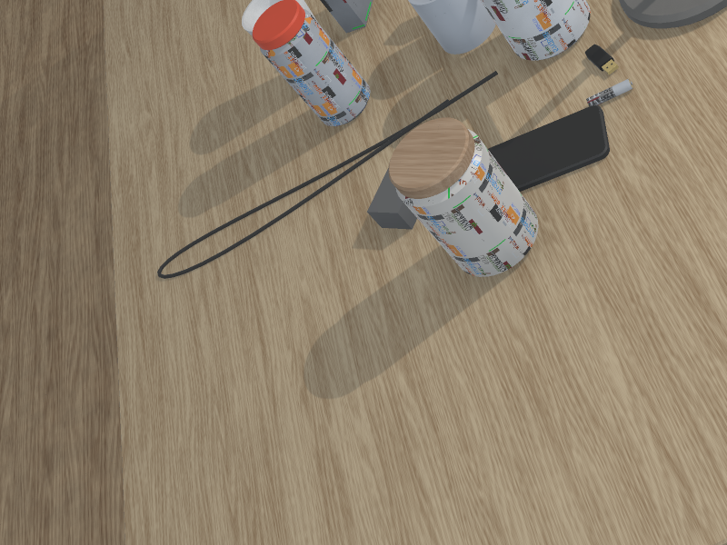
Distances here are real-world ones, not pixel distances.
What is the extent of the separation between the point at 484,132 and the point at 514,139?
5.2cm

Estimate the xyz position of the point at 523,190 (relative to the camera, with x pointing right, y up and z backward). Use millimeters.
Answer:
(153, 79, -1084)

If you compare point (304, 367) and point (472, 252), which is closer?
point (472, 252)

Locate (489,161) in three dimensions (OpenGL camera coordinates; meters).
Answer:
(0.109, 0.096, -0.978)

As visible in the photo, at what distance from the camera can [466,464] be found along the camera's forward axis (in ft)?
3.098

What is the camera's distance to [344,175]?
1249 mm

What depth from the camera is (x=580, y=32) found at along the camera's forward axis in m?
1.155

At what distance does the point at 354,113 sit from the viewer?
128.9cm

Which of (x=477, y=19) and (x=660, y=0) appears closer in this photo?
(x=660, y=0)

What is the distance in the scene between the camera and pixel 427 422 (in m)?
0.992

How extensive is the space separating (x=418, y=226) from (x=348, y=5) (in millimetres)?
366

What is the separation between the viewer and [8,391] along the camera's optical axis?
262.5 cm

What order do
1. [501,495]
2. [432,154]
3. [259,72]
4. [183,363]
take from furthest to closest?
[259,72], [183,363], [432,154], [501,495]

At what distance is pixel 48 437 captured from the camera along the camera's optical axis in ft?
8.017

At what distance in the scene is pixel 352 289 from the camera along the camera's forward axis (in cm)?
114.2

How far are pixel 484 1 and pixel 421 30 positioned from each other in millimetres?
202

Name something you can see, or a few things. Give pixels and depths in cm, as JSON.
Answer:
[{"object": "battery", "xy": [610, 93], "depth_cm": 108.3}, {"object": "jar", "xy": [463, 197], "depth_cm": 96.3}, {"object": "USB stick", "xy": [601, 59], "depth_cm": 111.7}]

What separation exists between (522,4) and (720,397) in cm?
45.6
